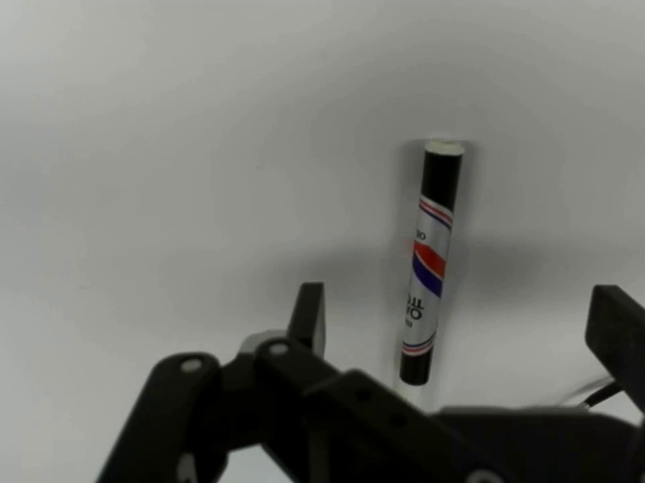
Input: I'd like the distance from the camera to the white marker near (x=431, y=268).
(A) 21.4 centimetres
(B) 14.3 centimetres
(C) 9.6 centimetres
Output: (A)
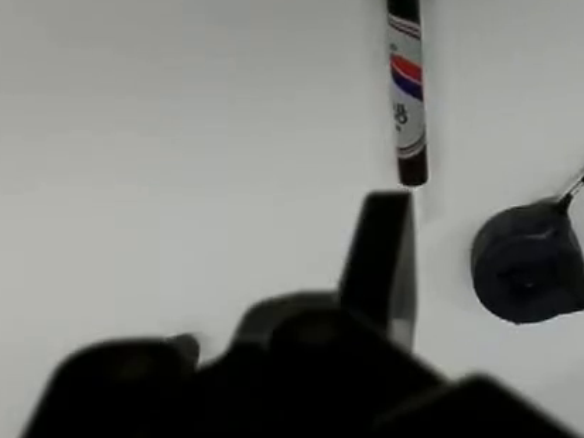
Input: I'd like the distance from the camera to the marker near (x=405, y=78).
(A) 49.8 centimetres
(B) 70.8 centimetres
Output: (A)
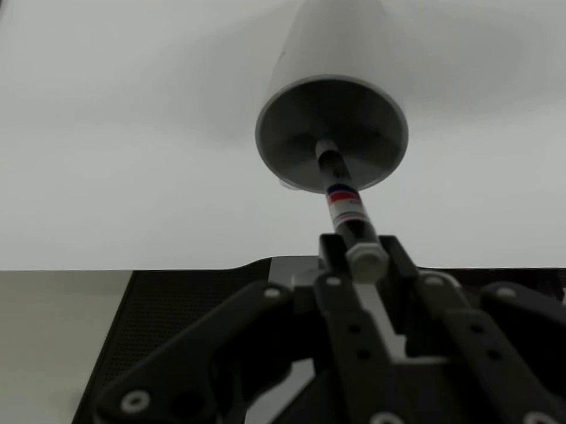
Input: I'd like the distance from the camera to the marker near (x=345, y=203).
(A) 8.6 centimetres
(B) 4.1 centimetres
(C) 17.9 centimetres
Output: (C)
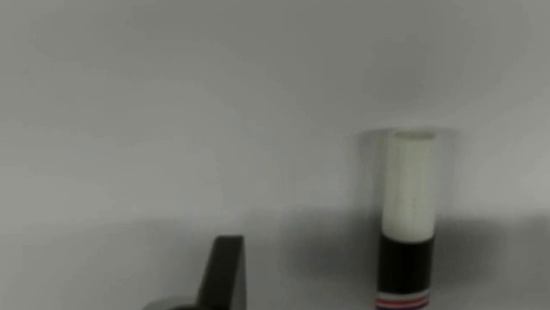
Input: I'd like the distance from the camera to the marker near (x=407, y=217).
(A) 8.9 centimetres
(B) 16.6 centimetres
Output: (B)
